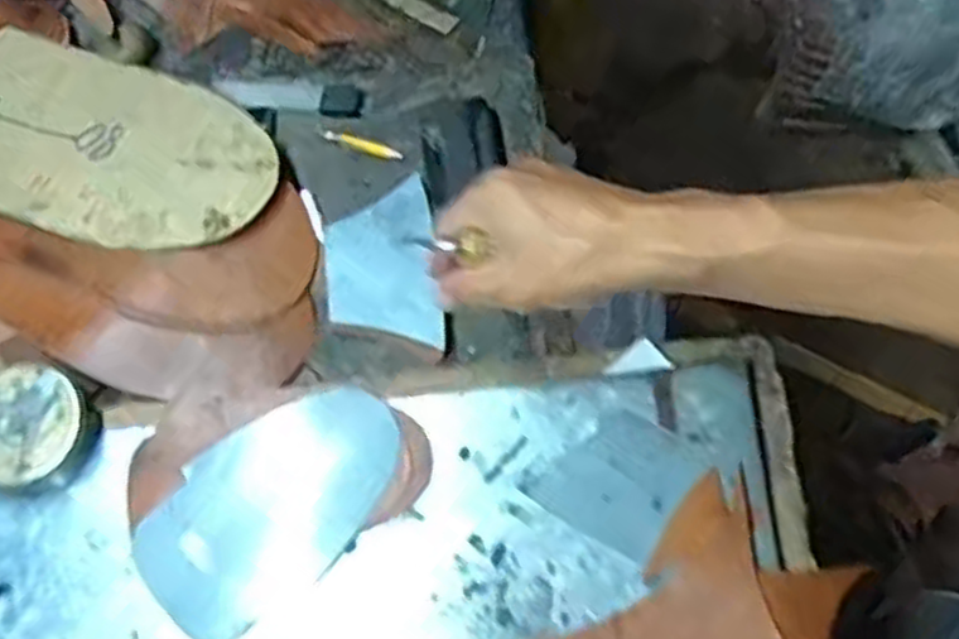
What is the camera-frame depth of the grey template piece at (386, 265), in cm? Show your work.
Edge pixels: (410, 175), (438, 358)
Real span across the line of sight ≈ 12.1 cm
Span in pixels = sqrt((438 - 410)^2 + (358 - 175)^2) = 185 px
Focal length ≈ 920 px
Depth = focal length * real span / span in pixels = 920 * 12.1 / 185 = 60.2 cm
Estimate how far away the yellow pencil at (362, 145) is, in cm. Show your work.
Edge pixels: (322, 133), (403, 158)
Real span across the line of sight ≈ 6.0 cm
Span in pixels = sqrt((403 - 322)^2 + (158 - 133)^2) = 85 px
Depth = focal length * real span / span in pixels = 920 * 6.0 / 85 = 64.9 cm
